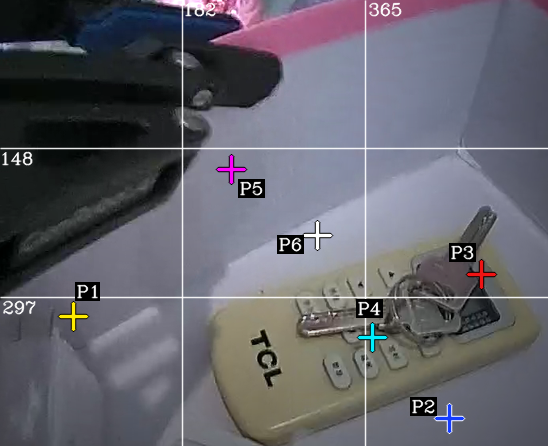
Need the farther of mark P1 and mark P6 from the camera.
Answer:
mark P6
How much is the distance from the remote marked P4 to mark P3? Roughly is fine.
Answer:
approximately 2 inches
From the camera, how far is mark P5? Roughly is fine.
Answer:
approximately 8 inches
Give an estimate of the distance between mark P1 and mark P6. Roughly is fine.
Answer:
approximately 4 inches
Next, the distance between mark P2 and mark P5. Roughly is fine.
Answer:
approximately 5 inches
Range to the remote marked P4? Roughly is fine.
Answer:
approximately 8 inches
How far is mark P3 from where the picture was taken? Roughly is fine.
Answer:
approximately 9 inches
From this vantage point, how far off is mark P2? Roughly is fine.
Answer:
approximately 8 inches
